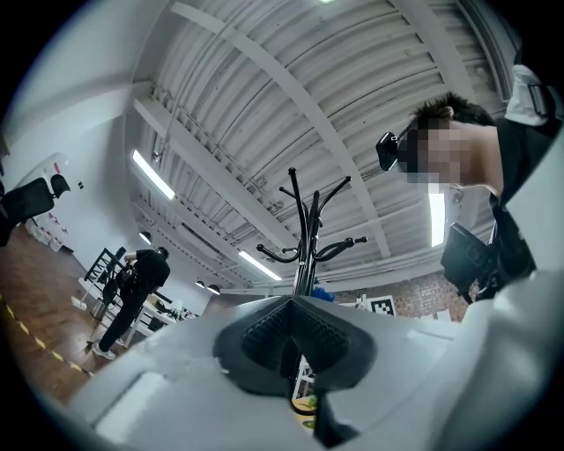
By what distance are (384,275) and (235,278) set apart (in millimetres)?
4960

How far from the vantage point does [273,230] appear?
2.355 meters

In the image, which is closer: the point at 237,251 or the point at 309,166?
the point at 309,166

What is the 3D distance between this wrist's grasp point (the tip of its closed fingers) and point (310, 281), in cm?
21.3

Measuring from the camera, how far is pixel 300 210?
1.155ft

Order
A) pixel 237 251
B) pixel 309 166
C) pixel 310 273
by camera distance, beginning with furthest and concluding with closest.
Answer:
pixel 237 251, pixel 309 166, pixel 310 273

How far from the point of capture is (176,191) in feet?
8.640

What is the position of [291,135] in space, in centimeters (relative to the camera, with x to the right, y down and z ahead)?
(4.2, -119.2, 145.0)

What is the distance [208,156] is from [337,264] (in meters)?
3.478

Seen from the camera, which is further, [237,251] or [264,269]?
[237,251]

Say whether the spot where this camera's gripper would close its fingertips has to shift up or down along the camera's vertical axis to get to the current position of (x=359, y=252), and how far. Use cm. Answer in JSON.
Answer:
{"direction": "down", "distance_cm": 40.8}

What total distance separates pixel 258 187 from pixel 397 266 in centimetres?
287.4

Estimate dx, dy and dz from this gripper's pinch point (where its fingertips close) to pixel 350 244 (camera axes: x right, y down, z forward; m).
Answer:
(0.127, -0.023, 0.162)

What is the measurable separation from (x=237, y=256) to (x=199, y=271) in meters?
3.075

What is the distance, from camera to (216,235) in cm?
336.3

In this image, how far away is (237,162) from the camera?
187.3cm

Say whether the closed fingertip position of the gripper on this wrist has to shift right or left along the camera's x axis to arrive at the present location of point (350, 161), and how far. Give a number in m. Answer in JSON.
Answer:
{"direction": "right", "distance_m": 0.667}

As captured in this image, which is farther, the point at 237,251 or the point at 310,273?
the point at 237,251

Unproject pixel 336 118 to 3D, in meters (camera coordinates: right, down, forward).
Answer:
(0.549, -1.278, 1.199)

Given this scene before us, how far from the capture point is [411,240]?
2.021 m

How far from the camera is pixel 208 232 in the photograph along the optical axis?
10.600 feet

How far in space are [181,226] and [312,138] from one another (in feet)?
12.154

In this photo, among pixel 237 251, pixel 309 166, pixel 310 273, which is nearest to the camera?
pixel 310 273

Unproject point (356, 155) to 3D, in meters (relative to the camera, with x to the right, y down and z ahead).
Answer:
(0.855, -0.940, 1.425)

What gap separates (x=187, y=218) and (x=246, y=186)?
206.6cm

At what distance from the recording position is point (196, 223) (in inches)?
120.28

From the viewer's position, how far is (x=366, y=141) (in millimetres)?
1272
